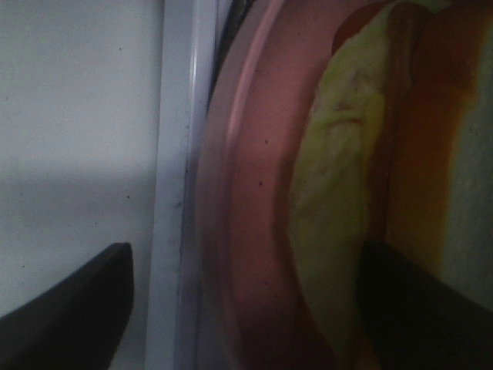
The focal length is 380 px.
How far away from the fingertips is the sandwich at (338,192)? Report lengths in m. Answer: 0.039
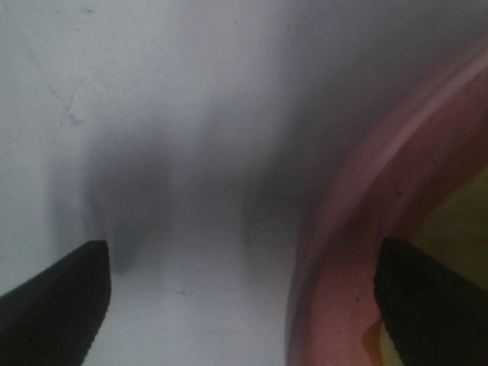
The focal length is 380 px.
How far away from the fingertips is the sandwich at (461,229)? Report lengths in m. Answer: 0.069
